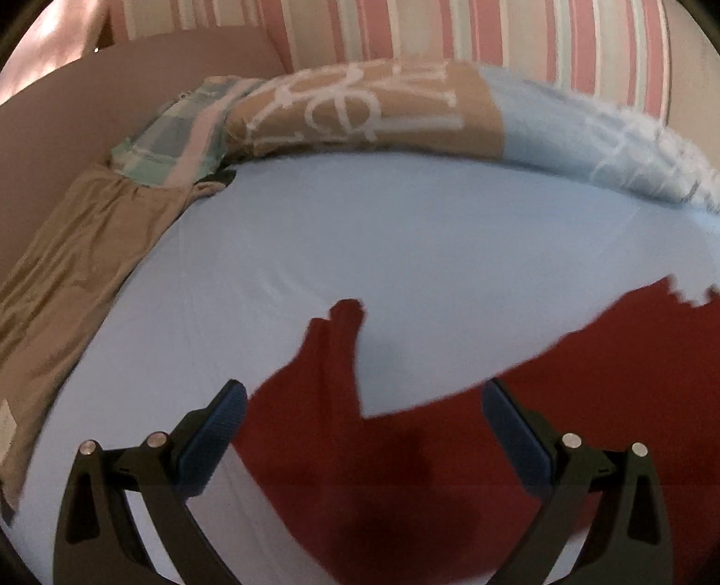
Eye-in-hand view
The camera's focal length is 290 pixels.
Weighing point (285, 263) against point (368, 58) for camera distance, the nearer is point (285, 263).
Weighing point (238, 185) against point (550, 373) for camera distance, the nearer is point (550, 373).
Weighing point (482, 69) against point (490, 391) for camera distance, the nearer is point (490, 391).
